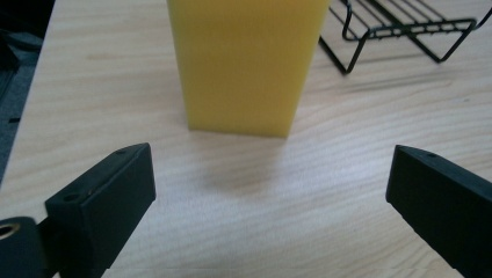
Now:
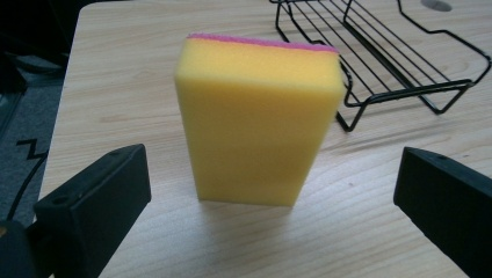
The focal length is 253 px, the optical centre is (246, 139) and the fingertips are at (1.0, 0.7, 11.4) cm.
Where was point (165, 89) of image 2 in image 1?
[157, 32]
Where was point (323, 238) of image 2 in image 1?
[318, 166]
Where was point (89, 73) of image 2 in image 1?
[77, 15]
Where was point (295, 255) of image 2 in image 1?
[288, 181]
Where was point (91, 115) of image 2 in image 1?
[78, 52]
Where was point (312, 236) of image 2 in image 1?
[307, 165]
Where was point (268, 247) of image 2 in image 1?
[260, 173]
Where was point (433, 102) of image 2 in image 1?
[434, 50]
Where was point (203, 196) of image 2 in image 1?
[194, 126]
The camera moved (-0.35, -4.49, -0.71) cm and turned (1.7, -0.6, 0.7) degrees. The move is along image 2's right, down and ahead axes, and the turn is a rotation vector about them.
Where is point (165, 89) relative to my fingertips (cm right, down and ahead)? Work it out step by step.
Same point in image 1: (157, 32)
Lens distortion: small
With the camera's turn undone = (157, 32) rotated by (-1.7, 0.6, -0.7) degrees = (160, 42)
Shift in y = 42 − 89 = -47 px
Pixels from centre = 42 − 139 = -97 px
Depth = (focal length × move down − pixels from centre × move ahead) ÷ shift = (253 × (-4.49) − (-97) × (-0.71)) ÷ (-47) = (-1135.97 − 68.87) ÷ (-47) = -1204.84 ÷ (-47) = 25.6 cm
Right of the camera = (x − centre x) × depth ÷ focal length = (165 − 246) × 25.6 ÷ 253 = -8.2 cm
Down from the camera = (y − centre y) × depth ÷ focal length = (89 − 139) × 25.6 ÷ 253 = -5.1 cm
From the fingertips = (right, down, depth) − fingertips = (-8.2, -5.1, 25.6) − (1.0, 0.7, 11.4) = (-9.2, -5.8, 14.2) cm
Would closing now pinch that exact spot? no
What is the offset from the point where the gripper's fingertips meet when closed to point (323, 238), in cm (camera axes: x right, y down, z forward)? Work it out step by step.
Same point in image 1: (318, 166)
Lens distortion: small
With the camera's turn undone = (318, 166) rotated by (-1.7, 0.6, -0.7) degrees = (322, 173)
Shift in y = 173 − 238 = -65 px
Pixels from centre = 173 − 139 = 34 px
Depth = (focal length × move down − pixels from centre × move ahead) ÷ shift = (253 × (-4.49) − 34 × (-0.71)) ÷ (-65) = (-1135.97 − (-24.14)) ÷ (-65) = -1111.83 ÷ (-65) = 17.1 cm
Right of the camera = (x − centre x) × depth ÷ focal length = (323 − 246) × 17.1 ÷ 253 = 5.2 cm
Down from the camera = (y − centre y) × depth ÷ focal length = (238 − 139) × 17.1 ÷ 253 = 6.7 cm
From the fingertips = (right, down, depth) − fingertips = (5.2, 6.7, 17.1) − (1.0, 0.7, 11.4) = (4.2, 6.0, 5.7) cm
Would closing now pinch that exact spot? no
